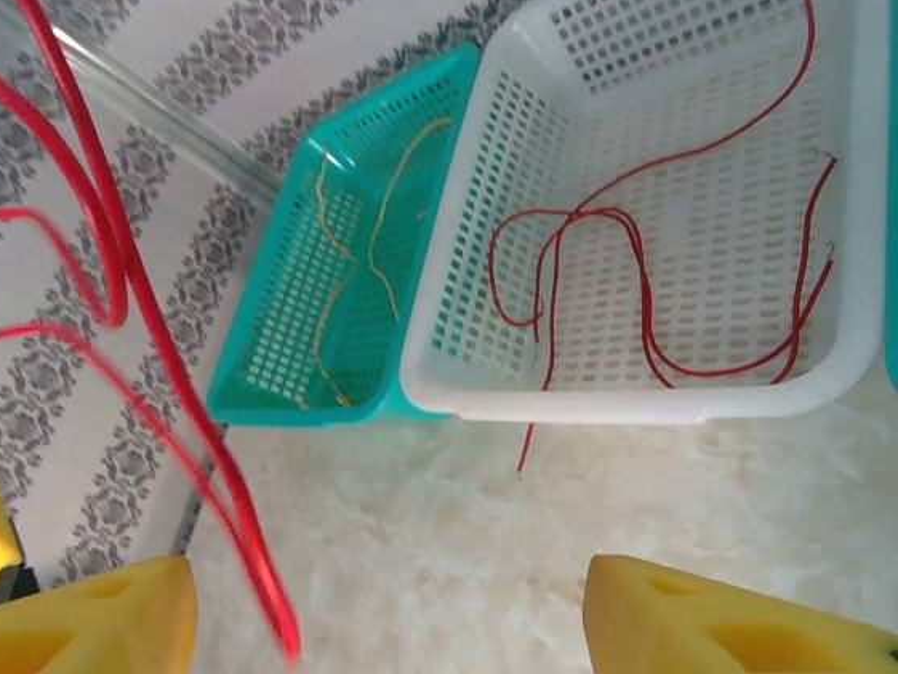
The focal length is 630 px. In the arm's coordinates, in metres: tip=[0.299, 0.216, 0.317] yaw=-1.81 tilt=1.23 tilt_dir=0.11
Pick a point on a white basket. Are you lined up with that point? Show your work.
White basket: at (498, 199)
Going straight down, the gripper lands: below the picture
Error right in the picture ≈ -0.094 m
Error up in the picture ≈ 0.356 m
Picture right, in the arm's axes = (cos(yaw), sin(yaw)) = (cos(-1.81), sin(-1.81)) = (-0.237, -0.972)
Picture up, in the arm's axes = (-sin(yaw), cos(yaw)) = (0.972, -0.237)
Move = error right · picture right + error up · picture up = -0.094 · (-0.237, -0.972) + 0.356 · (0.972, -0.237) = (0.368, 0.007) m
Target = tip + move = (0.299, 0.216) + (0.368, 0.007) = (0.667, 0.223) m
Length of the move = √(0.368² + 0.007²) = 0.368 m
Lined up (within 0.02 m)? 0.368 ≥ 0.02, so no
